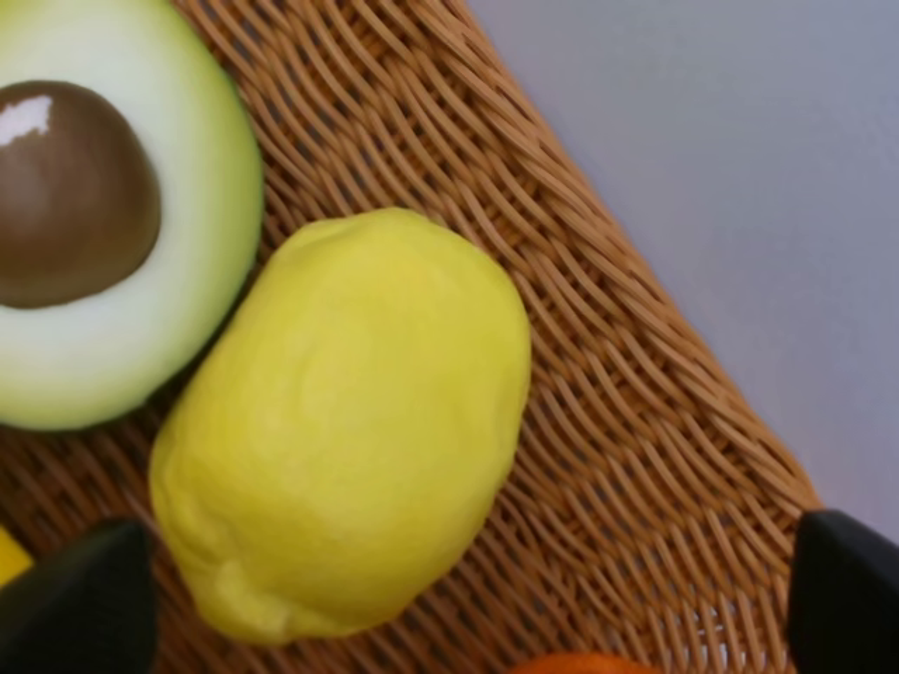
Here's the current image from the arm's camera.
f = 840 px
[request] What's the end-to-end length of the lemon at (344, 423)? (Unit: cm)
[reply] 8.1 centimetres
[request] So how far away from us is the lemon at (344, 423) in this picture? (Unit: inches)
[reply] 5.3 inches
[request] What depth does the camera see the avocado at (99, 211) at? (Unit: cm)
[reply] 13.4 centimetres
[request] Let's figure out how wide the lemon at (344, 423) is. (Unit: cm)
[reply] 5.5 centimetres
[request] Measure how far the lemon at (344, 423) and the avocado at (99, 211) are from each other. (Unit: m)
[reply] 0.051 metres
